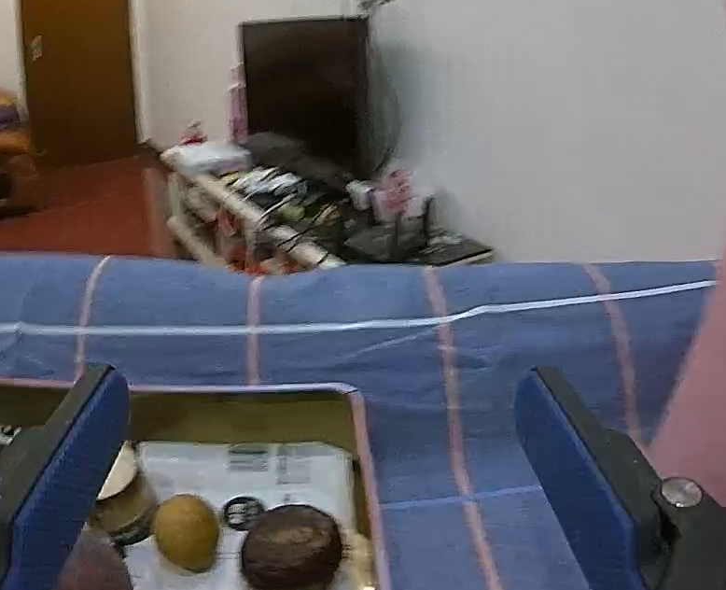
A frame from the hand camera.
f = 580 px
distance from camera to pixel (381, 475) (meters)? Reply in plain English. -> From the viewpoint of this photo, pixel (381, 475) is 0.248 m away.
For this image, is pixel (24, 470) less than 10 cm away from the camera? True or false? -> true
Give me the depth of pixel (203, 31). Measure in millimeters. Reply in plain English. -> In this image, the depth of pixel (203, 31) is roughly 2729 mm.
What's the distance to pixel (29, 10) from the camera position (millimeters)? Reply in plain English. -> The z-distance from the camera to pixel (29, 10) is 3267 mm.
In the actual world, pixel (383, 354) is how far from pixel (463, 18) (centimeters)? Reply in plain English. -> The segment joining pixel (383, 354) and pixel (463, 18) has a length of 123.0 cm.
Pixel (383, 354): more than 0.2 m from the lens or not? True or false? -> true
